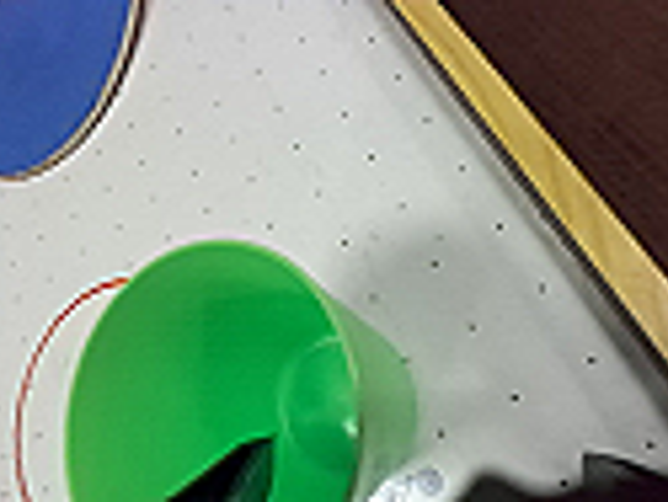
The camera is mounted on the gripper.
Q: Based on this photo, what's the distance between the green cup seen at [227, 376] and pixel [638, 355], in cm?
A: approx. 12.5 centimetres
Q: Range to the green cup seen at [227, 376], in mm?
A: approx. 160 millimetres
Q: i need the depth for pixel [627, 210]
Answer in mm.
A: approx. 836 millimetres
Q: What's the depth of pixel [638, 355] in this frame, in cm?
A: approx. 13.4 centimetres
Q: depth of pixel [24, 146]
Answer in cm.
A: approx. 28.9 centimetres
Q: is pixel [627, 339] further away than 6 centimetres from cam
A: yes
